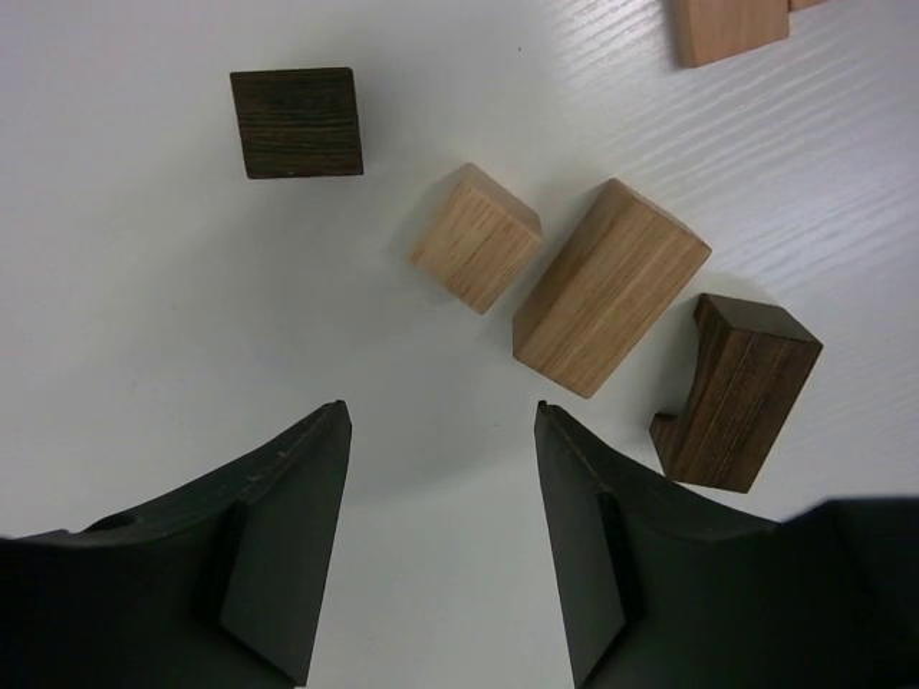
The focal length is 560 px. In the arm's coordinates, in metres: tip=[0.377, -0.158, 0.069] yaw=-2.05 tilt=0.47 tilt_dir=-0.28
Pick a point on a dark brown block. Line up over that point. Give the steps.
Dark brown block: at (297, 114)
Spot straight below the gripper: (462, 330)
Offset right in the picture ≈ -0.045 m
Offset up in the picture ≈ 0.074 m
Picture right, in the arm's axes = (cos(yaw), sin(yaw)) = (cos(-2.05), sin(-2.05)) = (-0.461, -0.887)
Picture up, in the arm's axes = (-sin(yaw), cos(yaw)) = (0.887, -0.461)
Move = offset right * picture right + offset up * picture up = -0.045 * (-0.461, -0.887) + 0.074 * (0.887, -0.461) = (0.086, 0.006) m
New position = tip + move = (0.377, -0.158) + (0.086, 0.006) = (0.463, -0.152) m
Distance to move = sqrt(0.086^2 + 0.006^2) = 0.086 m
Lined up before the move (within 0.02 m)? 0.086 >= 0.02, so no
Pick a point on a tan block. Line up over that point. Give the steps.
Tan block: at (629, 257)
Spot straight below the gripper: (462, 330)
Offset right in the picture ≈ 0.050 m
Offset up in the picture ≈ 0.036 m
Picture right, in the arm's axes = (cos(yaw), sin(yaw)) = (cos(-2.05), sin(-2.05)) = (-0.461, -0.887)
Picture up, in the arm's axes = (-sin(yaw), cos(yaw)) = (0.887, -0.461)
Move = offset right * picture right + offset up * picture up = 0.050 * (-0.461, -0.887) + 0.036 * (0.887, -0.461) = (0.009, -0.061) m
New position = tip + move = (0.377, -0.158) + (0.009, -0.061) = (0.386, -0.219) m
Distance to move = sqrt(0.009^2 + (-0.061)^2) = 0.062 m
Lined up before the move (within 0.02 m)? 0.062 >= 0.02, so no
